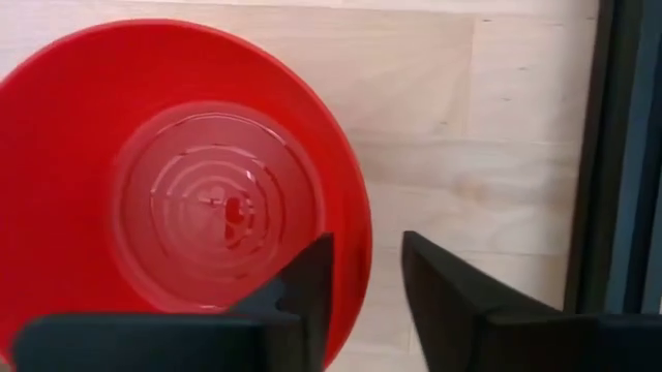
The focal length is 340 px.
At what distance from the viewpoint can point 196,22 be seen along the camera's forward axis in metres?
0.133

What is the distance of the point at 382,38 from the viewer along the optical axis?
12.9 cm

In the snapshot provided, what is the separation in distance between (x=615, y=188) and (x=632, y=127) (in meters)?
0.021

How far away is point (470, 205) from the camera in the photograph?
0.435ft

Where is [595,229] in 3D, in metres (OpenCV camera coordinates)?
(0.098, 0.016, 0.123)

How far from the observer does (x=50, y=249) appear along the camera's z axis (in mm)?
108

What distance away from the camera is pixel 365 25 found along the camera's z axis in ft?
0.422

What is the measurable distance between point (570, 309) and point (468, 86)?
0.315 ft

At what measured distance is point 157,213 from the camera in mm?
132

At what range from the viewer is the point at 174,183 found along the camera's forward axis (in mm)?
131

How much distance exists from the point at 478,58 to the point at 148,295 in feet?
0.521

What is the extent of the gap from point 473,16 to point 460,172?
5.9 centimetres

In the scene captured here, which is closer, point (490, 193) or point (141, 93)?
point (141, 93)

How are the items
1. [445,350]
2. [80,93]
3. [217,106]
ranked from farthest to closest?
[217,106] > [80,93] > [445,350]

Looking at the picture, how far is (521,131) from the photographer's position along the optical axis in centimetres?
12.9

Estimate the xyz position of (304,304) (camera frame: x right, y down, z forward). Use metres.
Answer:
(-0.005, 0.021, 0.061)

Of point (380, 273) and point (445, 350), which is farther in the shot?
point (380, 273)
